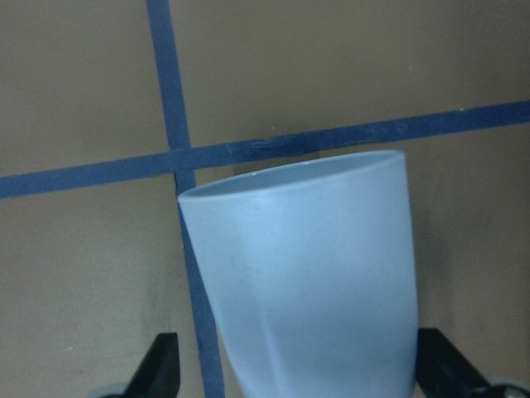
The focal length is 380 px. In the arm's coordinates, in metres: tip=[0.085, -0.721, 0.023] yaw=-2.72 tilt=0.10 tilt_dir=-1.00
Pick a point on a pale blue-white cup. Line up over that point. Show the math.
Pale blue-white cup: at (302, 245)
Spot straight below the gripper: (295, 340)
Offset right in the image ≈ 0.001 m
Offset up in the image ≈ 0.044 m
Image right, in the arm's axes = (cos(yaw), sin(yaw)) = (cos(-2.72), sin(-2.72)) = (-0.912, -0.409)
Image up, in the arm's axes = (-sin(yaw), cos(yaw)) = (0.409, -0.912)
Move = offset right × image right + offset up × image up = 0.001 × (-0.912, -0.409) + 0.044 × (0.409, -0.912) = (0.017, -0.041) m
New position = tip + move = (0.085, -0.721) + (0.017, -0.041) = (0.102, -0.762) m
Distance to move = √(0.017² + (-0.041)²) = 0.044 m
Lined up before the move (within 0.02 m)? 0.044 ≥ 0.02, so no
